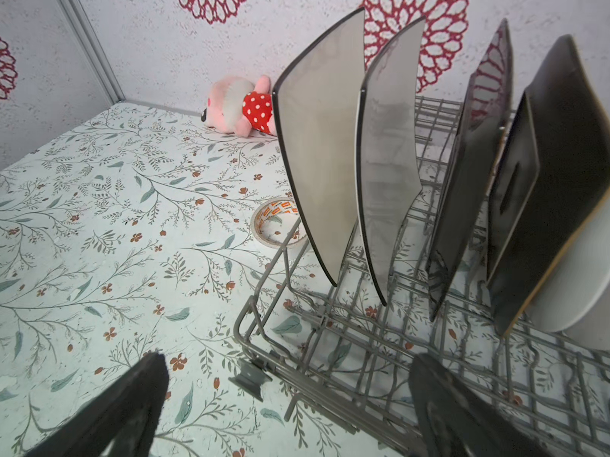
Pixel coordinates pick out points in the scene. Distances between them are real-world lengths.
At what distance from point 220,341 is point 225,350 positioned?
11mm

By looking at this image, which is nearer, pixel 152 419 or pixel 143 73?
pixel 152 419

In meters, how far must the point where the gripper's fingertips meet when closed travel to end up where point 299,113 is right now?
0.174

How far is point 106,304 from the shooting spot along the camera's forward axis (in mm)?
306

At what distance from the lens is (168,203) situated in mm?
416

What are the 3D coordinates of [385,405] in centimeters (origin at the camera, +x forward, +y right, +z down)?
(24.6, 7.3, 15.3)

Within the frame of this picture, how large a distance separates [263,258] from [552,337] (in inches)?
12.91

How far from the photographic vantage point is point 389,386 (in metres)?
0.256

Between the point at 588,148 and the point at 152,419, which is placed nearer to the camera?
the point at 152,419

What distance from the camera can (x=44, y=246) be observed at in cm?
36.1

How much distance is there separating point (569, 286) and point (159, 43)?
2.544 ft

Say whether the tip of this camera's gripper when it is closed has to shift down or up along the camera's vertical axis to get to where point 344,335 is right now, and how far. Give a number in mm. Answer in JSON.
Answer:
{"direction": "down", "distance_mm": 57}

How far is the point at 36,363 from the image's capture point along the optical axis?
0.863 feet

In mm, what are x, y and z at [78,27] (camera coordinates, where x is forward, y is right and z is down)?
(574, -552, -457)

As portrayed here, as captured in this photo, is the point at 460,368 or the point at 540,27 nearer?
the point at 460,368

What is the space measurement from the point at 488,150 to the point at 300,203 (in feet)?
0.445

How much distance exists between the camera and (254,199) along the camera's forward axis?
42.1 cm

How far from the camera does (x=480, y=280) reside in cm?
32.5

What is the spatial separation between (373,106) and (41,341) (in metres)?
0.418

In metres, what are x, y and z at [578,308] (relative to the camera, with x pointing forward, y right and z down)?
(0.201, 0.199, 0.054)

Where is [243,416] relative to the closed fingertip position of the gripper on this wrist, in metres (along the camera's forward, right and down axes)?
(0.146, -0.051, 0.117)

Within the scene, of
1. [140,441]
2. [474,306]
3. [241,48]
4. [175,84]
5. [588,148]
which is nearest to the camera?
[140,441]

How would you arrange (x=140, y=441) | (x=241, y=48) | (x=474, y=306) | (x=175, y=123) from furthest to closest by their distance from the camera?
(x=175, y=123) → (x=241, y=48) → (x=474, y=306) → (x=140, y=441)

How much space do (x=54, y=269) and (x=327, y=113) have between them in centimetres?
41.3

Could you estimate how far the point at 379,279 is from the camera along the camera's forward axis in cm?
27.1

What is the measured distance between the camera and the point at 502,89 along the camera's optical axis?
162 mm

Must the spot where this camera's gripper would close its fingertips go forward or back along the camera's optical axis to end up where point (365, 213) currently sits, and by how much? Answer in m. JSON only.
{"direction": "forward", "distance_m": 0.119}
